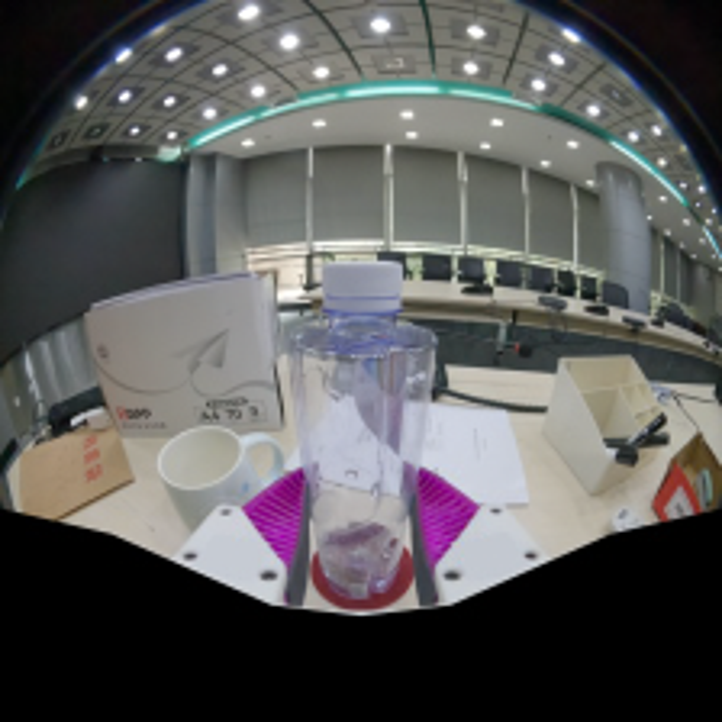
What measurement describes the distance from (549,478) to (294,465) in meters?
0.32

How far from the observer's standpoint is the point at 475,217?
440.1cm

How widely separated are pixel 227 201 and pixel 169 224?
114.9cm

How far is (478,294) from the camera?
1.62 metres

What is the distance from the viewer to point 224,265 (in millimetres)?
4056

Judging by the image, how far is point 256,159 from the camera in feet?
13.52

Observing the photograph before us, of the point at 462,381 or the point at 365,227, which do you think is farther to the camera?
the point at 365,227

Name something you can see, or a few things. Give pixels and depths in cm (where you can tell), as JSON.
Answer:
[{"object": "open white box", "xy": [601, 404]}, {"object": "clear plastic water bottle", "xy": [362, 404]}, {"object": "white cup", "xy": [207, 472], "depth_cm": 22.9}, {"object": "pale table", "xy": [536, 465], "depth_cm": 29.6}, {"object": "red ring", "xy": [359, 604]}]

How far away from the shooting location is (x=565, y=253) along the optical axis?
4380 millimetres

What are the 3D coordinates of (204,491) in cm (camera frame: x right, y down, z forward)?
(-11.3, 9.5, 16.2)

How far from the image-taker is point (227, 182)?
3651mm

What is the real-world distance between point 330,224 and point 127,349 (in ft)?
16.28

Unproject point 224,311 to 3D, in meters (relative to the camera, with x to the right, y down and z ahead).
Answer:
(-0.169, -0.059, 0.310)

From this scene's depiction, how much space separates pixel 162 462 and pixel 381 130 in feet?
15.83

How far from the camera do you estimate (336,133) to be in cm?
341.0

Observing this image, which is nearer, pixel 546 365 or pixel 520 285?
pixel 546 365

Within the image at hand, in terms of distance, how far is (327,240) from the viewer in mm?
4728

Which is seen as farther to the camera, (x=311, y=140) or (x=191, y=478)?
(x=311, y=140)
